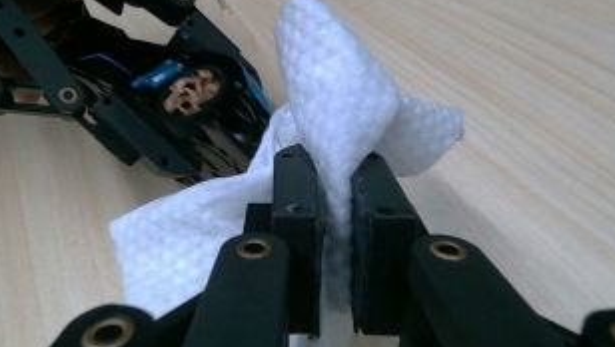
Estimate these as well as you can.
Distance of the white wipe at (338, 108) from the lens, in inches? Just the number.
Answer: 3.7
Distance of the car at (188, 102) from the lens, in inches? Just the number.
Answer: 5.4
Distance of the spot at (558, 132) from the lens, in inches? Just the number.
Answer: 7.4
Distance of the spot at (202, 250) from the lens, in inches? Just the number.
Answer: 3.8
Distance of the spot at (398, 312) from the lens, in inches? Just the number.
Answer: 3.1
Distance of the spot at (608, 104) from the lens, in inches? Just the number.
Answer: 7.6
